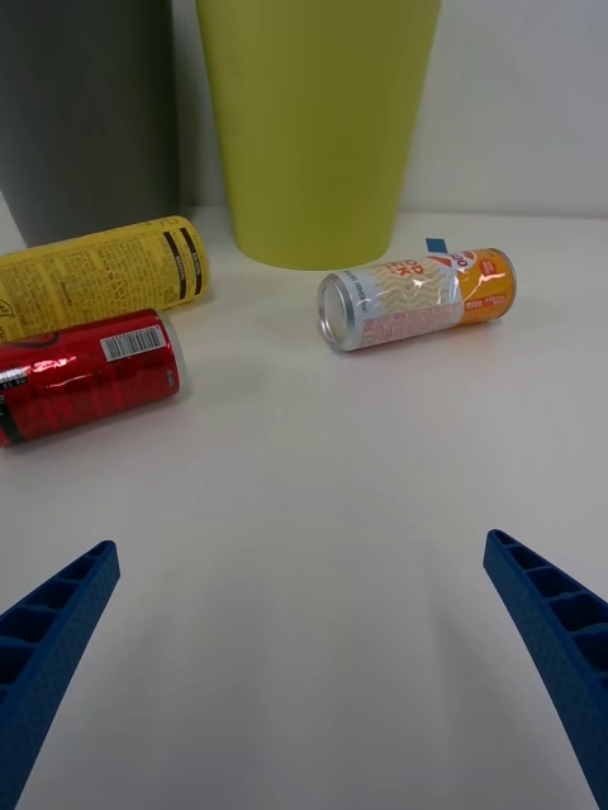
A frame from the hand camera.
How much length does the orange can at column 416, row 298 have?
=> 14.0 cm
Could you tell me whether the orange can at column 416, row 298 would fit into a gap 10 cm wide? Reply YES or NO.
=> YES
